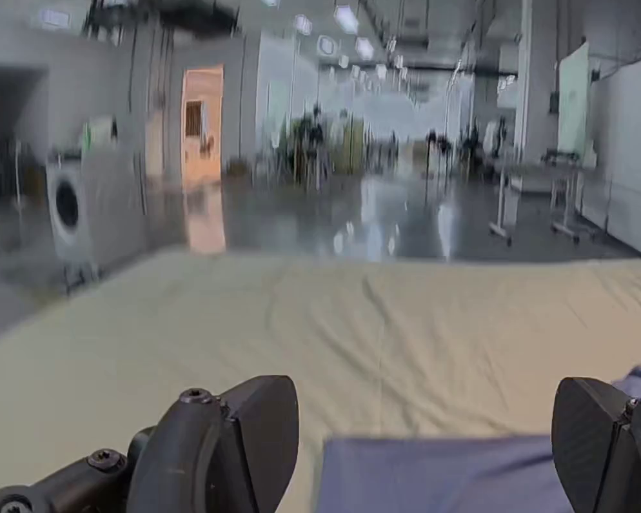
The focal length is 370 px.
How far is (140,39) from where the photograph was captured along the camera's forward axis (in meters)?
6.216

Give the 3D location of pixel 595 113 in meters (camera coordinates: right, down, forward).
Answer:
(3.098, -1.642, 3.154)

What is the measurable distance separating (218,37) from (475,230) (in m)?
6.419

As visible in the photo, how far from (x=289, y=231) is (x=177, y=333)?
2868 millimetres

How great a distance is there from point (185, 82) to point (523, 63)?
655.7 cm

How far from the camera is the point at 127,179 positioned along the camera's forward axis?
2.535 meters

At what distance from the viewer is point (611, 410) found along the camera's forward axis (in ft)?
0.220

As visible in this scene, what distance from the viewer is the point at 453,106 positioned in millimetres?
6575

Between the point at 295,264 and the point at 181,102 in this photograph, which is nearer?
the point at 295,264

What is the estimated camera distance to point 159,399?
22.80 inches

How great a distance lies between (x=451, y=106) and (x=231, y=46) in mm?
4662

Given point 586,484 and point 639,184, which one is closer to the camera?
point 586,484

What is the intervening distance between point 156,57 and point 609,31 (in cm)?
912.1

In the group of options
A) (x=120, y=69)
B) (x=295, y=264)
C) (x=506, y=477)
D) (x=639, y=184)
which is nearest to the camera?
(x=506, y=477)

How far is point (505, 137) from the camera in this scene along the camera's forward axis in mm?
6113

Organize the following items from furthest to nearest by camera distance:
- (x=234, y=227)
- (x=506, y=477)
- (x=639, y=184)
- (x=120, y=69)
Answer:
(x=120, y=69) → (x=234, y=227) → (x=639, y=184) → (x=506, y=477)

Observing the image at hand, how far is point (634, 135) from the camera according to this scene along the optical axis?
2.303 metres

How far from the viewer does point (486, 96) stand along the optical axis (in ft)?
20.322

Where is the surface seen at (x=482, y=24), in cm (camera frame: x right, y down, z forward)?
(306.0, -478.8, 596.0)

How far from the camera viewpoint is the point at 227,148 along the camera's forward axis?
706.6cm

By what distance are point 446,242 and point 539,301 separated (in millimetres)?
2385

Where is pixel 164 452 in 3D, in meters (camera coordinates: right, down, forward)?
(-0.036, 0.042, 0.070)

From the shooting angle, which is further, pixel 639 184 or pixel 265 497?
pixel 639 184
